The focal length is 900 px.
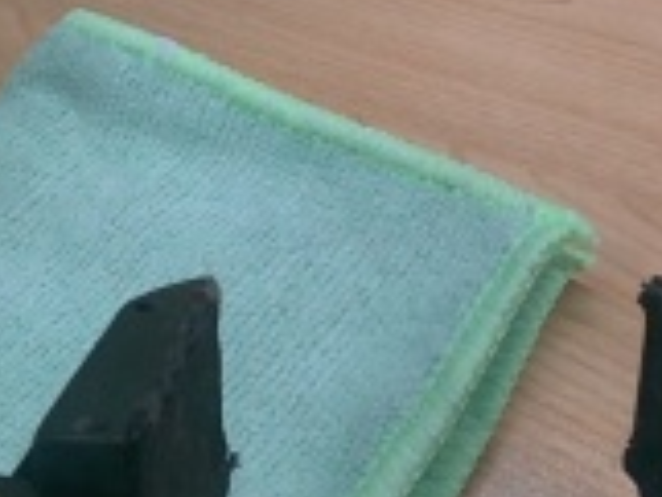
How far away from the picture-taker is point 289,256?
151 millimetres

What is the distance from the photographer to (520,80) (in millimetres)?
182

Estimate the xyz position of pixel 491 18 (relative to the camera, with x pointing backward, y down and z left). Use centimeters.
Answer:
(-19.5, -5.0, -3.5)

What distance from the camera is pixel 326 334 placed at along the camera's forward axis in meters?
0.141

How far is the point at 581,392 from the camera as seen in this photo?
0.137 m

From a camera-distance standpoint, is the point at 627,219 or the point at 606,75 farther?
the point at 606,75

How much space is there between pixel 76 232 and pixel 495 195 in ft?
0.249

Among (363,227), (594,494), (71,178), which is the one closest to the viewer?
(594,494)

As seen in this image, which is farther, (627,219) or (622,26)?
(622,26)

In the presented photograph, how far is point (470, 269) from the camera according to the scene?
0.454 feet

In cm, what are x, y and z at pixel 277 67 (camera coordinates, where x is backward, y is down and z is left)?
(-19.6, -3.9, 1.1)

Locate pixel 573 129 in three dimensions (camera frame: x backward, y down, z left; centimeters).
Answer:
(-17.1, -2.3, -4.7)

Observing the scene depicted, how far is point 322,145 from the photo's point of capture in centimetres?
15.8

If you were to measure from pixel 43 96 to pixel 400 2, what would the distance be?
3.16 inches

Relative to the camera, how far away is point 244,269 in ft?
0.494

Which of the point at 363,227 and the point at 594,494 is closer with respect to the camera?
the point at 594,494

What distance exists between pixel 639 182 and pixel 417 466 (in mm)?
71

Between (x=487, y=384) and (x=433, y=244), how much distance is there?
2.4cm

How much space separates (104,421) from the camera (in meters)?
0.071

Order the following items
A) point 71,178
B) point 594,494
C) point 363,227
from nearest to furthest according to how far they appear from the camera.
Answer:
point 594,494
point 363,227
point 71,178

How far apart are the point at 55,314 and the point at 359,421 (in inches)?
2.28

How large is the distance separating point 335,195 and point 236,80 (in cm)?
3.1

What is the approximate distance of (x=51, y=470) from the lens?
2.70 inches
